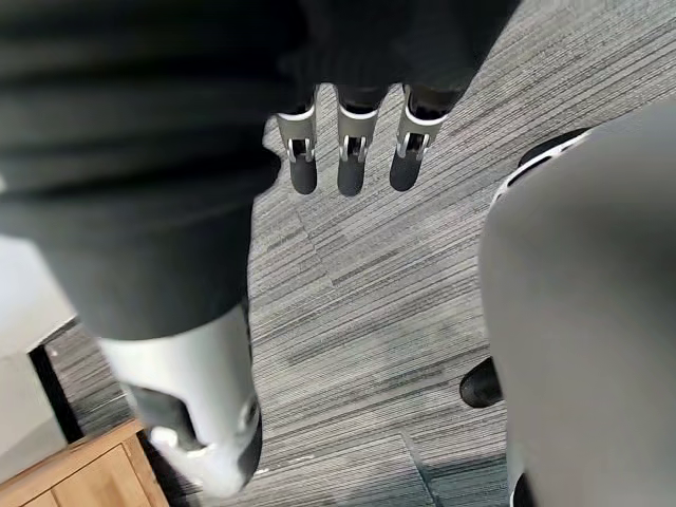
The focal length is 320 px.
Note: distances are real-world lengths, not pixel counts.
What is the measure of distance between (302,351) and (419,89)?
2.097 feet

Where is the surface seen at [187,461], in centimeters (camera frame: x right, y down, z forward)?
(-3.5, 4.8, 7.8)

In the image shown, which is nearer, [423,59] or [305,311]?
[423,59]

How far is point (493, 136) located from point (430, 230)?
0.583ft

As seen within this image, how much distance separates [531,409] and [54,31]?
18.8cm

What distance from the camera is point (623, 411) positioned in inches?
4.54

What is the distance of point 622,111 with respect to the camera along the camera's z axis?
1.465ft

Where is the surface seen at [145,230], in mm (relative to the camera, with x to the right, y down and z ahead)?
(-29, -6, 50)

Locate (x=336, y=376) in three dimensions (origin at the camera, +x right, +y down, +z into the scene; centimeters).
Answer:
(1.4, 23.1, 66.5)

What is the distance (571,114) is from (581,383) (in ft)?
1.66

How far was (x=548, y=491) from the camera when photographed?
13.5 centimetres

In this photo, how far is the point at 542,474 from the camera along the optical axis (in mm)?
138

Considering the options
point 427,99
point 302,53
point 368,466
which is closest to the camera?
point 302,53

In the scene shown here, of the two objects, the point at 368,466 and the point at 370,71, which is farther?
the point at 368,466

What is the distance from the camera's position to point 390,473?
63.9cm

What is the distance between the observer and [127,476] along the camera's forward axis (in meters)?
0.78

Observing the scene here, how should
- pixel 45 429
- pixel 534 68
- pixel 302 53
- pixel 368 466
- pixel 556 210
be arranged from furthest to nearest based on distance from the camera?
pixel 45 429, pixel 368 466, pixel 534 68, pixel 556 210, pixel 302 53

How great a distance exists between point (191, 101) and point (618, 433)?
0.17 metres

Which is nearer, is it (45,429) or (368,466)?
(368,466)

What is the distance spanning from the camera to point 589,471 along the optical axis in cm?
12.2

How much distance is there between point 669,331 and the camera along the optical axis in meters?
0.11

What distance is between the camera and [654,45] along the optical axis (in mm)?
420

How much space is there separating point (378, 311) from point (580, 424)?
1.624 ft
